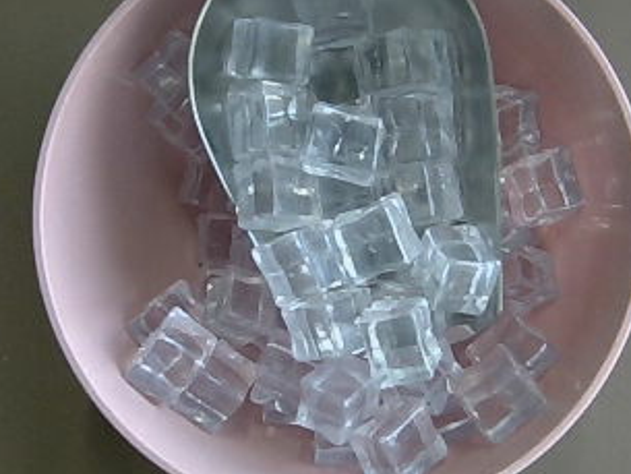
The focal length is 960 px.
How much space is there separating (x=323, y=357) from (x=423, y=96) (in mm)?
93

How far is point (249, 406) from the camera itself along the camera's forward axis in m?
0.35

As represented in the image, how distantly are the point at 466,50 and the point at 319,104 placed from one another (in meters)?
0.05

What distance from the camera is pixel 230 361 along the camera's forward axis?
0.34 metres

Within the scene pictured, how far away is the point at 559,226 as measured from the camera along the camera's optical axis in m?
0.36

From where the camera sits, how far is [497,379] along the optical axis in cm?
32.3

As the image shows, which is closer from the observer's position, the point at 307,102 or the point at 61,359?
the point at 307,102

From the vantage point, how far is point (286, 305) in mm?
320

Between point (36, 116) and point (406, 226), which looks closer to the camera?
point (406, 226)

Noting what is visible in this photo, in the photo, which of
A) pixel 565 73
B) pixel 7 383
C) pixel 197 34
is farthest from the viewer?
pixel 7 383

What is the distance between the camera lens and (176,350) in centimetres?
33.5

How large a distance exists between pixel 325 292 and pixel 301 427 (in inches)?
2.39

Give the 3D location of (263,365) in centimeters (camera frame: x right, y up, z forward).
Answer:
(-1.9, -4.6, 34.4)

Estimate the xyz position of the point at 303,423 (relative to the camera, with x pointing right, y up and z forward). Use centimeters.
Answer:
(-0.4, -6.5, 33.2)

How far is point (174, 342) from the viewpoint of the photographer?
33.6 cm

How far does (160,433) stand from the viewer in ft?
1.04

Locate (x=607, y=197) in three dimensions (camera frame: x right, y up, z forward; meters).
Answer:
(0.101, 0.014, 0.330)

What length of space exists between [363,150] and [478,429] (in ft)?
0.34

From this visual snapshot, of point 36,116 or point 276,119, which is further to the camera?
point 36,116

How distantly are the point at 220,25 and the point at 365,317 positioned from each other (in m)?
0.11

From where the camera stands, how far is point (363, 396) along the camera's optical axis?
1.044ft

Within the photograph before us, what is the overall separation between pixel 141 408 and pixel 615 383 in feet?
0.65

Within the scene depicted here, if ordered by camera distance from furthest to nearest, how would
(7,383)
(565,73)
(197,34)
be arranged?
(7,383) → (565,73) → (197,34)
